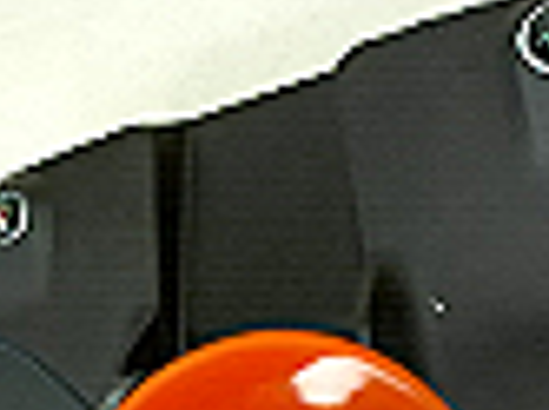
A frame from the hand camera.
How far does the camera sit from point (82, 327)?
=> Point (82, 327) lies at roughly 57.2 cm from the camera.
Compute the norm of the vector from point (82, 327) to point (267, 29).
=> As the crow flies, point (82, 327) to point (267, 29) is 50.4 cm.
dist point (155, 142) to point (254, 294)?
=> Point (155, 142) and point (254, 294) sit about 18.3 cm from each other.
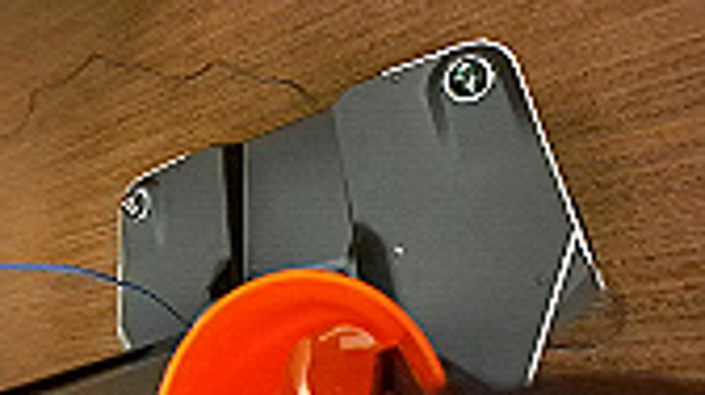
How far does the camera sit from point (329, 216)?
=> Point (329, 216) lies at roughly 51.8 cm from the camera.
Compute the norm of the vector from point (333, 300) to point (346, 254).
=> As the crow flies, point (333, 300) to point (346, 254) is 33.9 cm.
dist point (262, 233) to point (329, 216)?
=> Point (262, 233) and point (329, 216) sit about 11.5 cm from each other.
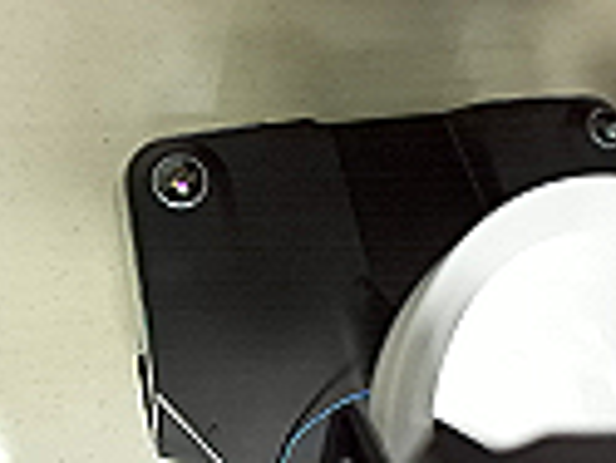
How far does the camera sit from point (179, 406)?
=> Point (179, 406) lies at roughly 40.0 cm from the camera.
Compute the norm of the vector from point (71, 145) to point (239, 268).
=> As the crow flies, point (71, 145) to point (239, 268) is 44.6 cm.
dist point (179, 406) to point (32, 332)?
=> Point (179, 406) and point (32, 332) sit about 39.8 cm from each other.
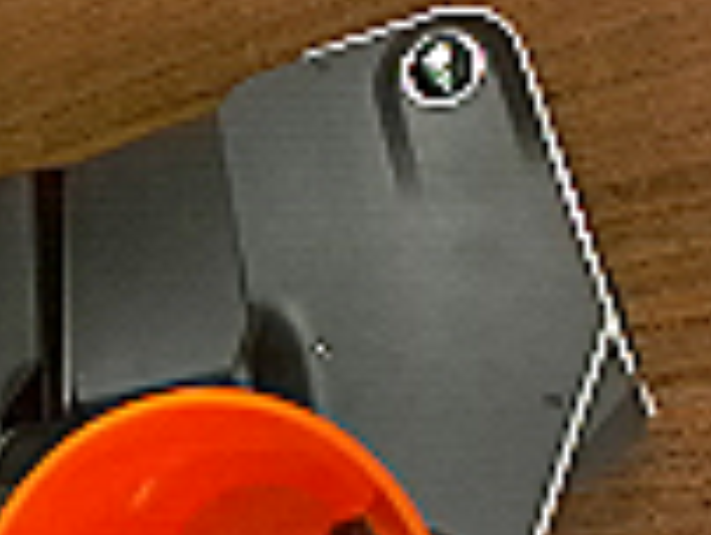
How far does the camera sit from the orange-red bowl near (207, 503)?
=> The orange-red bowl near (207, 503) lies at roughly 15.8 cm from the camera.
Compute the norm of the vector from point (52, 200) to the orange-red bowl near (207, 503).
=> As the crow flies, point (52, 200) to the orange-red bowl near (207, 503) is 49.6 cm.
dist point (306, 24) to point (496, 165)?
=> Point (306, 24) and point (496, 165) sit about 28.5 cm from each other.
